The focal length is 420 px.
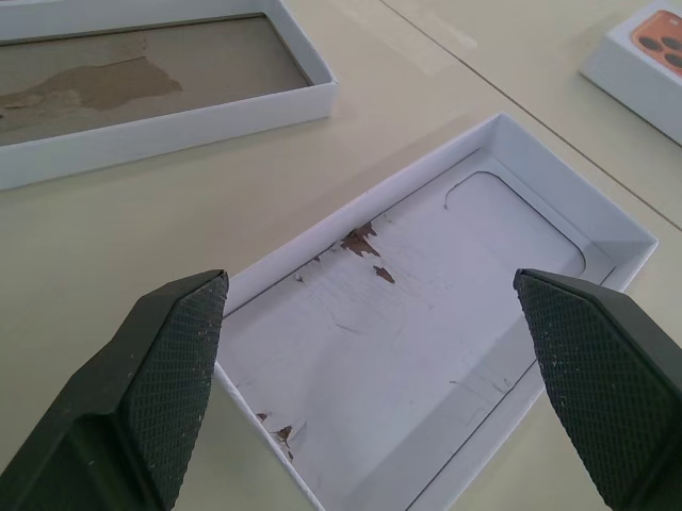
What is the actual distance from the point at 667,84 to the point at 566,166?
0.410 feet

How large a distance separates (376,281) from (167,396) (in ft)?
0.413

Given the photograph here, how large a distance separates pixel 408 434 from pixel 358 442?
0.019 m

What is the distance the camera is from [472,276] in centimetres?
19.5

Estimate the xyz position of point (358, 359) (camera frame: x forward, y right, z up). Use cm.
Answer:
(16.6, 0.9, -4.1)

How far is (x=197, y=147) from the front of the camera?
0.673 ft

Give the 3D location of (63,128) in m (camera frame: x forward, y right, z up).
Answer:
(0.196, -0.128, 0.060)

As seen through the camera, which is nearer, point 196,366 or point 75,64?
point 196,366

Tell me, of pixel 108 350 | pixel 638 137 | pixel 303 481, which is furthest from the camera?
pixel 638 137

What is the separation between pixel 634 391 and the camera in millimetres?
63

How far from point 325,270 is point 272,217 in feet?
0.117

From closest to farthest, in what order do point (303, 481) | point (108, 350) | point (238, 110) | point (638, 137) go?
point (108, 350) < point (303, 481) < point (238, 110) < point (638, 137)

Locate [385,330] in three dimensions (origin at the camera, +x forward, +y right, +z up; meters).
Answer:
(0.174, 0.021, -0.031)

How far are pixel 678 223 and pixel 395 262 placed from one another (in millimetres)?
178

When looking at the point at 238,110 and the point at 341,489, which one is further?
the point at 238,110

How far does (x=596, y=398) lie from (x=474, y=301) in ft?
0.385

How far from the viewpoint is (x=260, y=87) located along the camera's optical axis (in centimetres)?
23.2

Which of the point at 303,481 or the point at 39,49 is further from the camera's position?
the point at 39,49

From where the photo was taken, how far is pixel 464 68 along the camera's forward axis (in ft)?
0.919

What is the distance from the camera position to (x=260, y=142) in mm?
215

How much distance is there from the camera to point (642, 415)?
0.203 feet

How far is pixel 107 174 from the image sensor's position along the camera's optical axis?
18.8cm

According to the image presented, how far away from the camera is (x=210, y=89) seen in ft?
0.737
